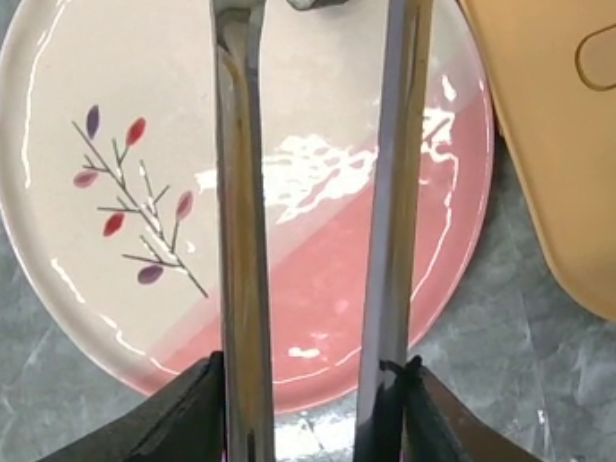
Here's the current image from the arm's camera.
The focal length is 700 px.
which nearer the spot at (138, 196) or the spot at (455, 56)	the spot at (455, 56)
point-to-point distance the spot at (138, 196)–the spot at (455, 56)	5.5 inches
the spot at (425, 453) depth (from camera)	4.1 inches
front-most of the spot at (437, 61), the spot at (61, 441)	the spot at (437, 61)
